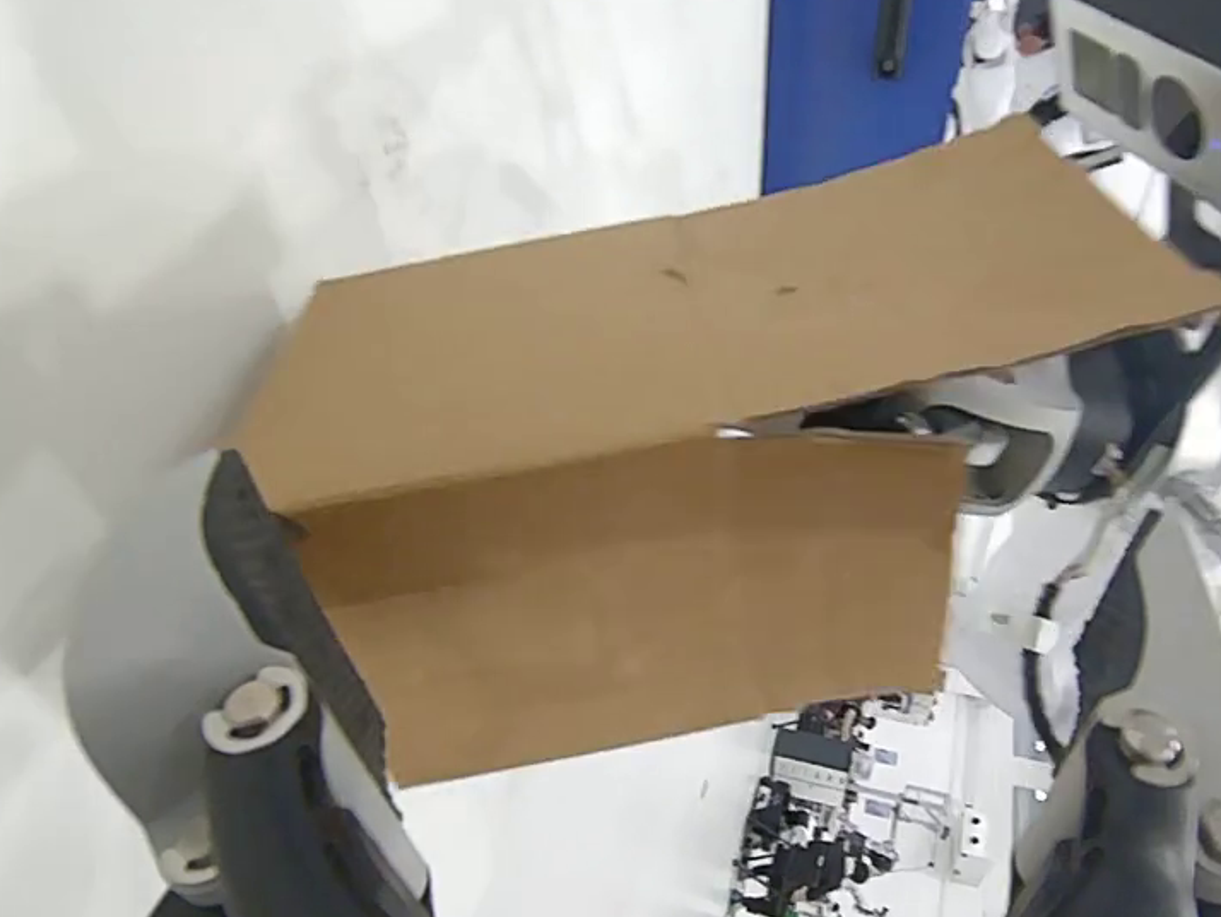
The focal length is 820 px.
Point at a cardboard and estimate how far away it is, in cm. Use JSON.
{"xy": [539, 551], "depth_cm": 13.8}
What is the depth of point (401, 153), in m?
0.21
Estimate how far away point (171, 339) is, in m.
0.15
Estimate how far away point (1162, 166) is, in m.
0.18
